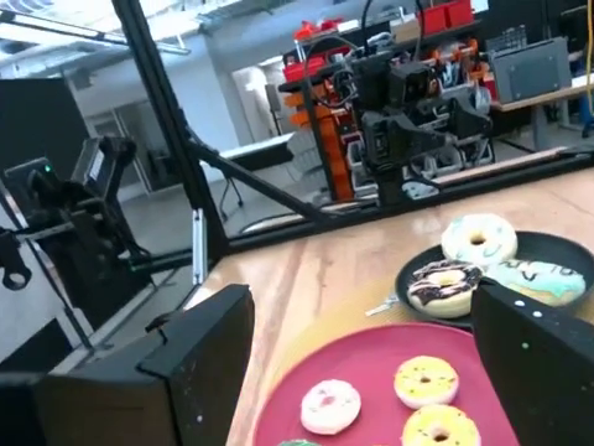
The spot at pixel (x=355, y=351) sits 37.0 cm from the camera.
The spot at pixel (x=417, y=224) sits 65.9 cm from the camera.
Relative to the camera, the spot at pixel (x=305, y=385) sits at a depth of 34.6 cm.
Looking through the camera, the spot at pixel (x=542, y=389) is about 7.3 cm away.
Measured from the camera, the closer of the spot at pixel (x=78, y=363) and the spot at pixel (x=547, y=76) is the spot at pixel (x=547, y=76).
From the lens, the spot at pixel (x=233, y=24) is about 460.9 cm away.
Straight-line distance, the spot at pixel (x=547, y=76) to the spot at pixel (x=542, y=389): 233.9 cm.
